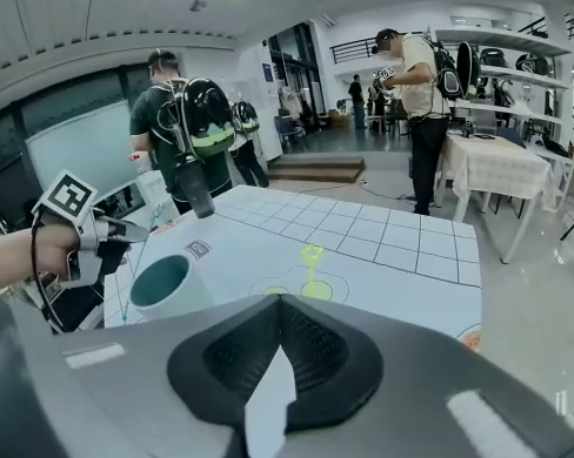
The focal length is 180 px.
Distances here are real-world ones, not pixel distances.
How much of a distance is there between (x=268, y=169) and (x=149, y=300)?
10.753 ft

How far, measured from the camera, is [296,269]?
308 mm

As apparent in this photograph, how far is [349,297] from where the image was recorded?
24.5cm

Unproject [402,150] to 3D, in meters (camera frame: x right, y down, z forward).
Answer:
(2.070, -1.329, 2.661)

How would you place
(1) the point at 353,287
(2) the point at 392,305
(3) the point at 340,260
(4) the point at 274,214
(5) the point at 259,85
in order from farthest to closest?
(5) the point at 259,85, (4) the point at 274,214, (3) the point at 340,260, (1) the point at 353,287, (2) the point at 392,305

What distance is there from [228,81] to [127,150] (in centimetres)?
206.3

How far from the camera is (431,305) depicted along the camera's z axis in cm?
19.8

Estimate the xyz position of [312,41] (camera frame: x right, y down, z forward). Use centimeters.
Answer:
(84.1, -565.1, 369.3)

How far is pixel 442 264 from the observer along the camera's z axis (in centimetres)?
23.8

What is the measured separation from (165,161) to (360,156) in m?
2.943

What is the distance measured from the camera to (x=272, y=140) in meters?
3.425

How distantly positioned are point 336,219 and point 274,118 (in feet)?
12.384

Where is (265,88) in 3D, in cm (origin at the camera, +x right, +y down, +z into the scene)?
(-44.5, -293.8, 305.1)

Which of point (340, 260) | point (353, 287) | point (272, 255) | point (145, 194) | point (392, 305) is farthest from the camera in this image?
point (145, 194)

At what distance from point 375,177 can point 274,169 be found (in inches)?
69.67

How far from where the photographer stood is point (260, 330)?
0.090m

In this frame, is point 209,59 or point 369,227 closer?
point 369,227

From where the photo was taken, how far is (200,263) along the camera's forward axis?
0.366m

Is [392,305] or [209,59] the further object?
[209,59]

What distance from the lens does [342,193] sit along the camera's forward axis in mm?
2139

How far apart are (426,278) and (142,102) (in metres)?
1.251

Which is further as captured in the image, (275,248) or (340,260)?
(275,248)

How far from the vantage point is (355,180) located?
2335mm
